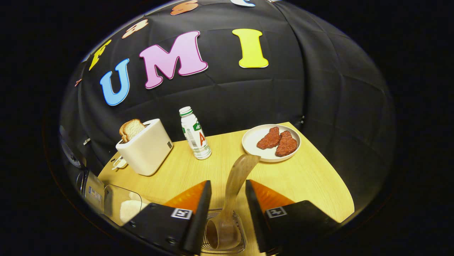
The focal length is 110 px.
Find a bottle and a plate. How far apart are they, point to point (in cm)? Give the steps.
Bottle: at (194, 133), depth ~ 33.4 cm
Plate: at (254, 141), depth ~ 40.4 cm
Difference across the image ~ 20.1 cm
Depth difference = 40.4 - 33.4 = 7.0 cm
Distance = sqrt(difference across the image**2 + depth difference**2) = sqrt(20.1**2 + 7.0**2) = 21.3 cm
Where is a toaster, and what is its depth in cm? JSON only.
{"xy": [143, 152], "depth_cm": 30.7}
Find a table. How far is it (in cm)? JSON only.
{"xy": [312, 177], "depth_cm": 20.5}
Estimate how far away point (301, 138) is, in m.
0.358
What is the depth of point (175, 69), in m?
0.455
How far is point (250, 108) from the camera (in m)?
0.597
